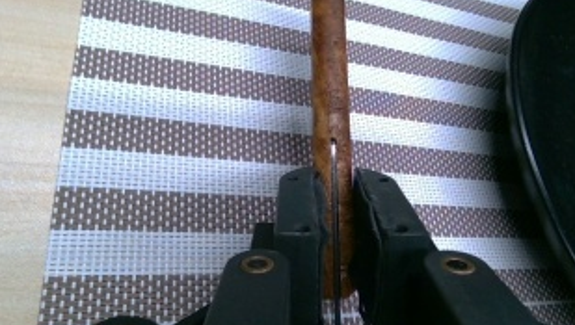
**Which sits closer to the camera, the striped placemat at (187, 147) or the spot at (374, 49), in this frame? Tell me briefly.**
That would be the striped placemat at (187, 147).

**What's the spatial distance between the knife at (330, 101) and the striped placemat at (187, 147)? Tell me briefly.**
~4.5 centimetres

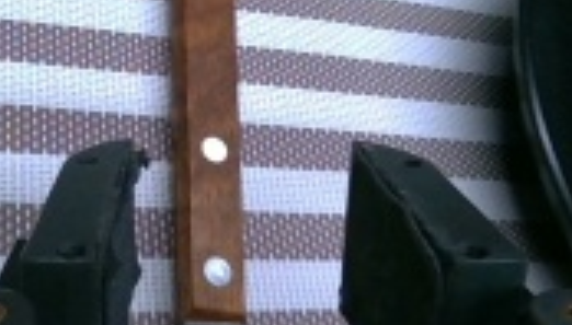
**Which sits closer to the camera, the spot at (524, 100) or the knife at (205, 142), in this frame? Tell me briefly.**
That would be the knife at (205, 142).

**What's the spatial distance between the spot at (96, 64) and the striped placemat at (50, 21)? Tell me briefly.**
~1.5 centimetres

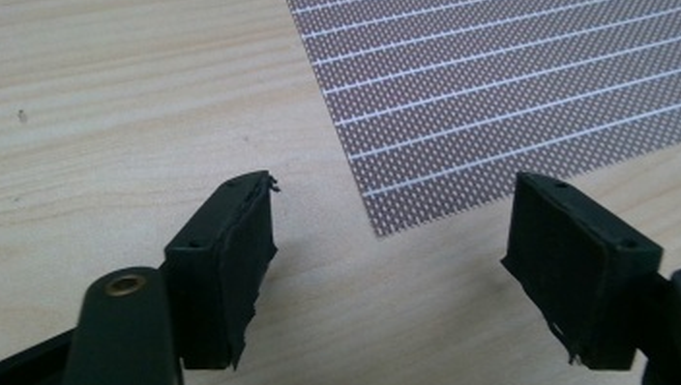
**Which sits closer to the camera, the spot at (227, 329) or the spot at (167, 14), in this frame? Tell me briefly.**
That would be the spot at (227, 329).

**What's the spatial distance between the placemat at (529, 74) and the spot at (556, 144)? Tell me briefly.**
~2.8 centimetres

